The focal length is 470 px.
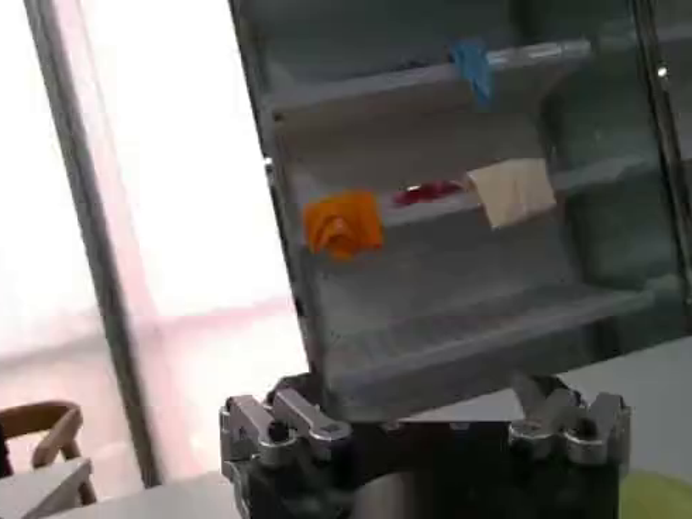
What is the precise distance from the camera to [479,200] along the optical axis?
1.165m

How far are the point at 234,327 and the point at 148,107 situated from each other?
0.837 meters

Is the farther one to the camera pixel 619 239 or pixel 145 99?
pixel 145 99

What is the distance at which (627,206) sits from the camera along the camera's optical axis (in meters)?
1.238

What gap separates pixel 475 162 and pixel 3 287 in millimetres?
1699

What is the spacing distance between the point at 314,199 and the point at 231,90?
528 mm

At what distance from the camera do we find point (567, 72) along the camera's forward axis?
53.84 inches

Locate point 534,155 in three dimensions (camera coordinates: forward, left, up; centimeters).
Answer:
(157.1, -66.0, 36.2)

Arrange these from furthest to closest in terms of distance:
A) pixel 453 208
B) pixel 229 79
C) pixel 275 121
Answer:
pixel 229 79, pixel 275 121, pixel 453 208

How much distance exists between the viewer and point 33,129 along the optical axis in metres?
1.731

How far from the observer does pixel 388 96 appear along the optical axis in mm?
1261

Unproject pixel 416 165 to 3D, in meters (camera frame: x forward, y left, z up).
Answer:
(1.553, -0.240, 0.315)

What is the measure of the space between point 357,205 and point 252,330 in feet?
2.558

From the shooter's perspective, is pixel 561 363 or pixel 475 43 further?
pixel 561 363

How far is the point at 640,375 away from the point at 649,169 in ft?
2.661

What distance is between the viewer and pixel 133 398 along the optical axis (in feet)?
5.619

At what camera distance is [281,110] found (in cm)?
123.5

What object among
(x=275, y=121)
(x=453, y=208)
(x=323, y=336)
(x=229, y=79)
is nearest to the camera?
(x=453, y=208)

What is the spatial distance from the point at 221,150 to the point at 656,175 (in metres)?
1.374

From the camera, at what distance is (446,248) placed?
1.515 m

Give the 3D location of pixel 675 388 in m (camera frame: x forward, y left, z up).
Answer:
(0.483, -0.368, -0.144)

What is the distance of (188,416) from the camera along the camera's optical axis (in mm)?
1730

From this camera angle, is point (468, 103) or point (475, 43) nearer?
point (475, 43)
